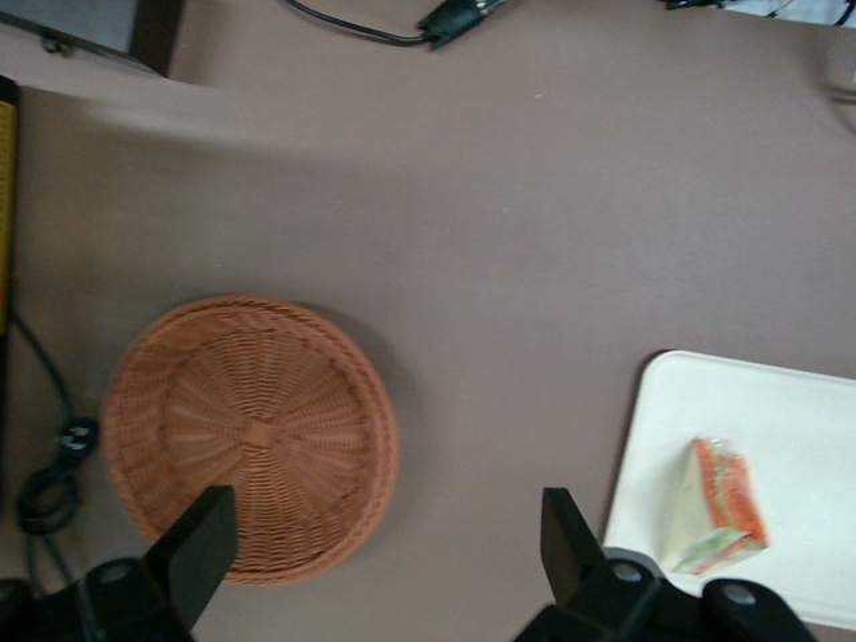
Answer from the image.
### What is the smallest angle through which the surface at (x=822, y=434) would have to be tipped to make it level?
1 deg.

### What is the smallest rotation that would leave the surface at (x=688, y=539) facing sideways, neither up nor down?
6 deg.

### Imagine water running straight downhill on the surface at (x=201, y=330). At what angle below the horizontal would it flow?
55 deg.

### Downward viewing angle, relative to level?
83 deg.

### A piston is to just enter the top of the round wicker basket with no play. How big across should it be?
27.1cm.

